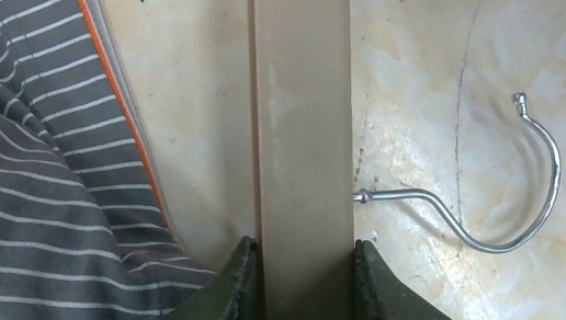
Query: How far into the scene is the surface at <332, 87>, counting from the camera?
Options: 0.27 m | 0.13 m
Result: 0.13 m
Query: Which of the surface at <300, 43> and the surface at <194, 121> is the camera farther from?
Options: the surface at <300, 43> | the surface at <194, 121>
Result: the surface at <194, 121>
Query: Could you work out the distance between the surface at <224, 194> and the surface at <295, 212>?
Options: 0.04 m | 0.03 m
Result: 0.04 m
Query: whats closer to the camera the surface at <295, 212> or the surface at <519, 261>
Options: the surface at <519, 261> | the surface at <295, 212>
Result: the surface at <295, 212>
Query: Where along the depth axis is the surface at <224, 194>, counting from the camera?
Options: 0.08 m | 0.02 m | 0.04 m | 0.16 m
Result: 0.16 m
Query: Work out how far the surface at <52, 235> is from the camera's viewpoint.
Options: 0.26 m | 0.08 m | 0.46 m | 0.14 m
Result: 0.14 m
Query: What's the length of the vector from the surface at <332, 87> to the surface at <52, 235>?
Options: 0.17 m | 0.30 m | 0.05 m | 0.09 m
Result: 0.09 m
Query: how far between the surface at <194, 121> and the surface at <300, 43>
Options: 0.11 m | 0.05 m
Result: 0.05 m
